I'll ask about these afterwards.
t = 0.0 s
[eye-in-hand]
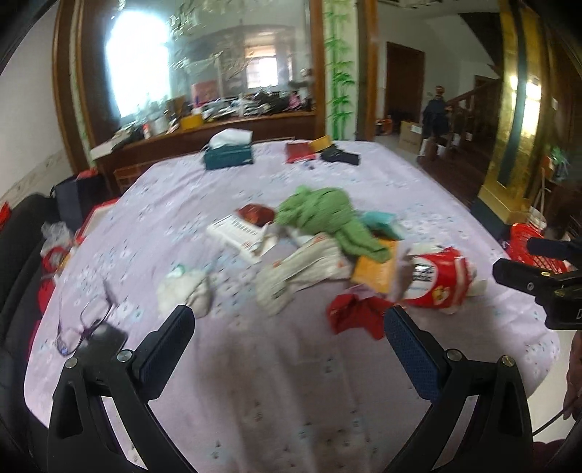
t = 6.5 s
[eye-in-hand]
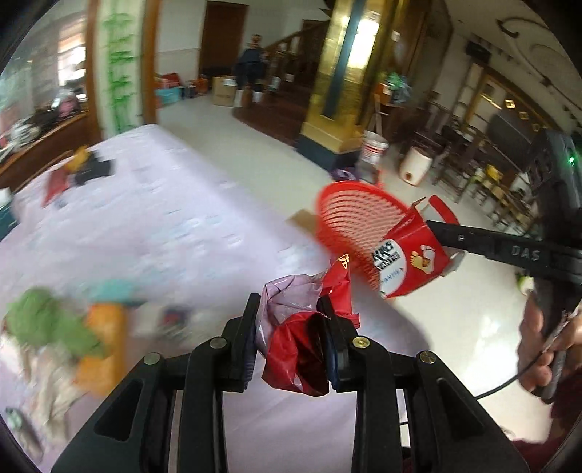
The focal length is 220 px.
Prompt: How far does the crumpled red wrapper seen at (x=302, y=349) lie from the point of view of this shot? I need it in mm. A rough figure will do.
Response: about 90 mm

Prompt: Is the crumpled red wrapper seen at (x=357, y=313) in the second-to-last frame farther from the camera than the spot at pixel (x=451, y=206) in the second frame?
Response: no

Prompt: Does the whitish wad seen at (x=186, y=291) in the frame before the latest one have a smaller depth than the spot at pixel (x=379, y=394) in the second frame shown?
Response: no

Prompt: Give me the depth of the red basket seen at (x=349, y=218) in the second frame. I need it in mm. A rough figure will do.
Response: about 450 mm

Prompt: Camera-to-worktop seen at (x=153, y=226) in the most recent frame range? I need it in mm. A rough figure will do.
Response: about 292 mm

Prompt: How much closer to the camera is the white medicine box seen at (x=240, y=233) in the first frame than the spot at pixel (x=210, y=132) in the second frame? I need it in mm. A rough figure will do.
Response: 1891 mm

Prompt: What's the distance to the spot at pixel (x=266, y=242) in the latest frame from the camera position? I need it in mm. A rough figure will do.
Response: about 303 mm

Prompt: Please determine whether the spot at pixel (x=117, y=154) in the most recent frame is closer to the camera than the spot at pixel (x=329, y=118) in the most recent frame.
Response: yes

